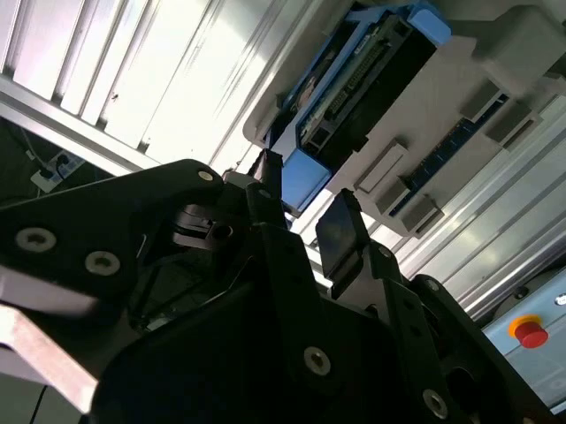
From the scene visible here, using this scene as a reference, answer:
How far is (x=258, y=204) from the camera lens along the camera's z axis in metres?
0.111

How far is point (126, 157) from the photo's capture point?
0.330 metres

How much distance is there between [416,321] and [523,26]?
0.141 metres

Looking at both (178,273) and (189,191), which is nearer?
(189,191)

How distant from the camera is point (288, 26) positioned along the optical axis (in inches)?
10.93

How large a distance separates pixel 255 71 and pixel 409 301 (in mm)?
250

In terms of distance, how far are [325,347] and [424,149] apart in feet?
0.962

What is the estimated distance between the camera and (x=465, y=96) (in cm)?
30.0

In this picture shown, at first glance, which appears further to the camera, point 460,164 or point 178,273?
point 178,273

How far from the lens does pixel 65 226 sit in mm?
72

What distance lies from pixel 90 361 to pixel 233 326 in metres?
0.027

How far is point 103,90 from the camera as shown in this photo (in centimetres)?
30.1

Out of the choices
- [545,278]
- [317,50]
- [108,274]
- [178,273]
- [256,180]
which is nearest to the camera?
[108,274]

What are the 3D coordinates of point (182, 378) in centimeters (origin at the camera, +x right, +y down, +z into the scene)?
(-1.7, 3.0, 6.1)

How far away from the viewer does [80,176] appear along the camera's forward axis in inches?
48.05

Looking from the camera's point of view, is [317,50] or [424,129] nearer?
[317,50]

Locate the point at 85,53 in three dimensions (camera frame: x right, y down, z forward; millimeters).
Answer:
(-162, -129, 286)

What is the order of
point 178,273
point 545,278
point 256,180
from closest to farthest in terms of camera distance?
1. point 256,180
2. point 545,278
3. point 178,273

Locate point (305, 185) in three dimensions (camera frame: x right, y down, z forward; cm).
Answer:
(1.2, -1.1, 17.1)

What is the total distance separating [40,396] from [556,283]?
1052 mm

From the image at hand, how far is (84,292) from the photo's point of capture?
0.203ft

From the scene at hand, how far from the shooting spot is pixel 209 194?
0.108m

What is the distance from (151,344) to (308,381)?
1.15 inches
